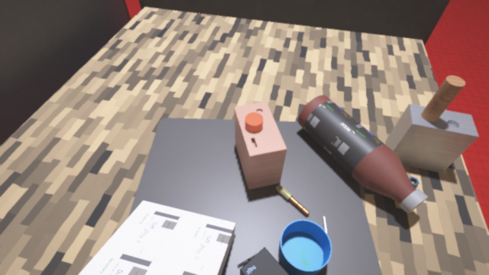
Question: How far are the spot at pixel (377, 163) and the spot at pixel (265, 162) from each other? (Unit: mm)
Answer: about 135 millimetres

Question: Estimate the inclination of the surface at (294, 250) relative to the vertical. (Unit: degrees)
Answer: about 90 deg

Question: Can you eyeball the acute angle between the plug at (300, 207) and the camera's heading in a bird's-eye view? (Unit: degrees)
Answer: about 43 deg

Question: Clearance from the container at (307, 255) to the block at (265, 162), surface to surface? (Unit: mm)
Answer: about 68 millimetres

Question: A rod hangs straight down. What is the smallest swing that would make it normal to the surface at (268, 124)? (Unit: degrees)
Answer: about 0 deg

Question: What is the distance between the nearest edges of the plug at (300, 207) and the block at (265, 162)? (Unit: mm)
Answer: about 6 millimetres

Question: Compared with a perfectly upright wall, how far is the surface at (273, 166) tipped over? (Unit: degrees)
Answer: about 0 deg

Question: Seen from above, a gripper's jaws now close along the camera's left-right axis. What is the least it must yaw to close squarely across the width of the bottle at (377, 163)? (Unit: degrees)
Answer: about 32 deg

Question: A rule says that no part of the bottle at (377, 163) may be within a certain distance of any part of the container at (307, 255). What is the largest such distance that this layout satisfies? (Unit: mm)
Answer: about 89 millimetres

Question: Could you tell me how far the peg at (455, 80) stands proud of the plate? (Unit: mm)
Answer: about 57 millimetres

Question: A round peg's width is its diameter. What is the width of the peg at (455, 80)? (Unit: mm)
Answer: about 19 millimetres

